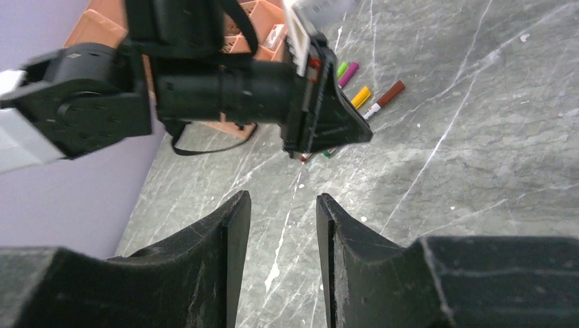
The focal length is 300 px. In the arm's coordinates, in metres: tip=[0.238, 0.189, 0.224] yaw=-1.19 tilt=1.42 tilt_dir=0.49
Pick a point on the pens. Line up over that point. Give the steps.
Pens: pixel (366, 93)
Spot straight below the gripper: (417, 265)
Error right in the image ≈ -0.020 m
Error up in the image ≈ 0.232 m
Image right, in the arm's axes = (cos(yaw), sin(yaw)) = (cos(-1.19), sin(-1.19)) = (0.372, -0.928)
Image up, in the arm's axes = (-sin(yaw), cos(yaw)) = (0.928, 0.372)
Move = error right × image right + error up × image up = -0.020 × (0.372, -0.928) + 0.232 × (0.928, 0.372) = (0.208, 0.105) m
Goal = tip + move = (0.238, 0.189) + (0.208, 0.105) = (0.446, 0.294) m
Distance to move = √(0.208² + 0.105²) = 0.233 m
Lined up before moving (within 0.02 m)? 0.233 ≥ 0.02, so no
